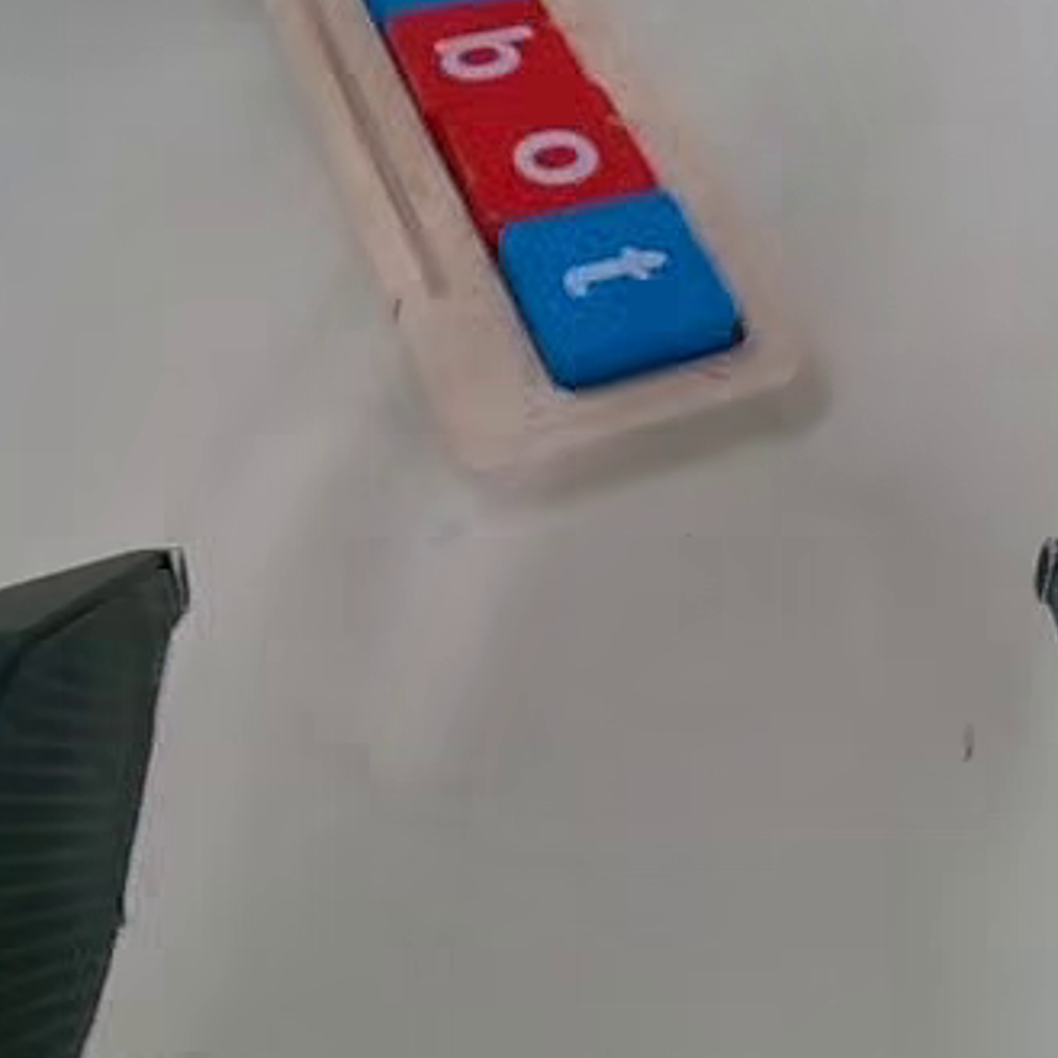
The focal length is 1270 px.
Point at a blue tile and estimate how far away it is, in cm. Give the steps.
Position in the image: (615, 284)
Opposite edges: (521, 314), (707, 262)
Size in pixels = √((707 − 521)² + (314 − 262)²) = 193 px
Real size ≈ 3.0 cm
Depth = focal length × real size ÷ size in pixels = 1270 × 3.0 ÷ 193 = 19.7 cm
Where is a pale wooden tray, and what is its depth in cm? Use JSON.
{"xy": [522, 429], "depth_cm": 18.5}
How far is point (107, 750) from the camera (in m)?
0.09
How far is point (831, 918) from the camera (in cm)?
14.6
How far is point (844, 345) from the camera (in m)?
0.19
